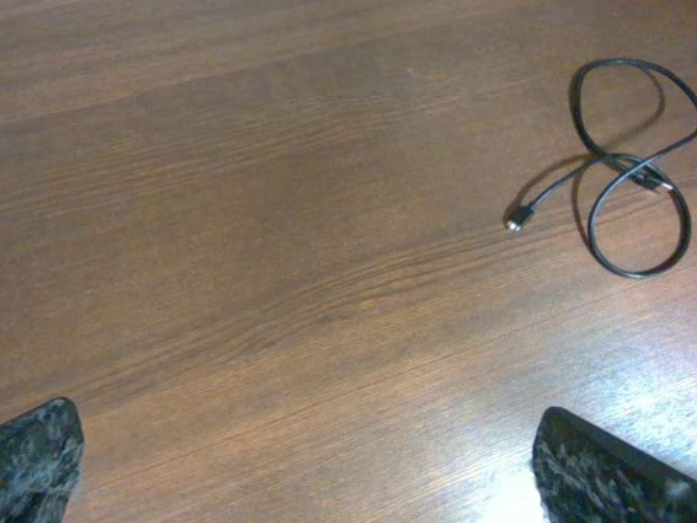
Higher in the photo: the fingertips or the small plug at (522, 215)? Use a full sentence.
The small plug at (522, 215) is higher in the photo.
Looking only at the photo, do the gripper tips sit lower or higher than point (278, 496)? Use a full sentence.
The gripper tips are higher in the photo.
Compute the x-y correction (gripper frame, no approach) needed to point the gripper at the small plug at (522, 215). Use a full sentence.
Aligning the claw with the small plug at (522, 215) in the end effector's frame takes 20.8 centimetres right and 9.7 centimetres down.
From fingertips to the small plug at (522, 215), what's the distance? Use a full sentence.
The distance from the fingertips to the small plug at (522, 215) is 44.6 centimetres.
